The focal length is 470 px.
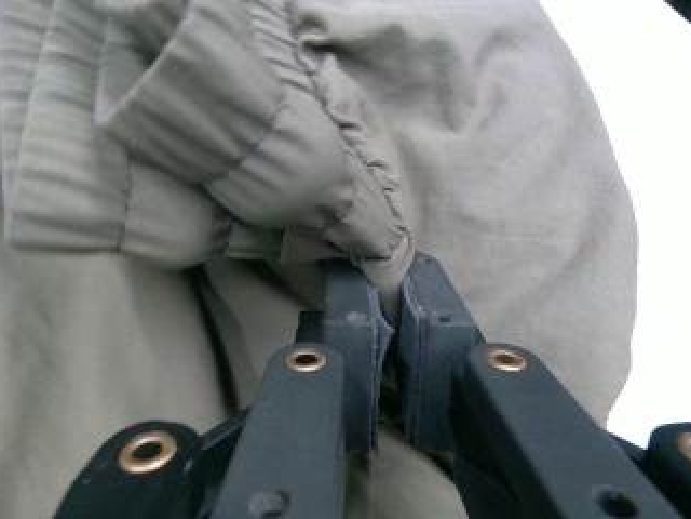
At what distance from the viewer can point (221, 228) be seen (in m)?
0.095

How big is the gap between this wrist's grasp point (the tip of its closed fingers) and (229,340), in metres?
0.046

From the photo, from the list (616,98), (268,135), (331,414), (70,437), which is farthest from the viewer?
(616,98)

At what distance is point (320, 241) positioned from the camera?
0.308ft

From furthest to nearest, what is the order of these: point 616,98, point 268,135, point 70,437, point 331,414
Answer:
point 616,98
point 70,437
point 268,135
point 331,414

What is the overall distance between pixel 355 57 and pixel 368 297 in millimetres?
62

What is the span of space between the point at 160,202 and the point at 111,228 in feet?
0.038

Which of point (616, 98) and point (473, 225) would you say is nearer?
point (473, 225)

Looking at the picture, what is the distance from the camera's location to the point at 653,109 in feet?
0.902

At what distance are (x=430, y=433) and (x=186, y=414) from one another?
0.063 m

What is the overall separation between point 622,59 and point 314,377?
32.0cm

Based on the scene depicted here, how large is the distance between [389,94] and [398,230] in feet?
0.147

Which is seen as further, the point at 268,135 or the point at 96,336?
the point at 96,336

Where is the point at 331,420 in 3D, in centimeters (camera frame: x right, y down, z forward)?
(-0.2, 2.1, 6.0)

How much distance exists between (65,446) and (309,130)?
91 millimetres

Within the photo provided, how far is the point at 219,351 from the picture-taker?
12.9 cm

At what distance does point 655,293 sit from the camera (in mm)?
210

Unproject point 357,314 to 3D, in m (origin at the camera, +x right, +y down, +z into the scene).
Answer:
(0.002, 0.010, 0.081)

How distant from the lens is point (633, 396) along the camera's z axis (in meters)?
0.184

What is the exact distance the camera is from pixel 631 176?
24.3cm

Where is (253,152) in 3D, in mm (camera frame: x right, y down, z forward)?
(-16, -19, 83)

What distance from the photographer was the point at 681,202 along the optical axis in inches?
9.55

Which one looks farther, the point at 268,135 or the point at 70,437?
the point at 70,437

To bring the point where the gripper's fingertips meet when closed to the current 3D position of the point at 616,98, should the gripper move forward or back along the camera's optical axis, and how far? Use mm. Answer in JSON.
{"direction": "forward", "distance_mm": 160}

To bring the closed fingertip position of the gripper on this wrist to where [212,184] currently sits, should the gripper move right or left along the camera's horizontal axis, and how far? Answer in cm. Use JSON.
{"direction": "left", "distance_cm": 3.2}

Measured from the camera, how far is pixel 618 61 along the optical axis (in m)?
0.290

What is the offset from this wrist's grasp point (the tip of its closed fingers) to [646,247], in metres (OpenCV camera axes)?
(0.135, -0.012, 0.109)
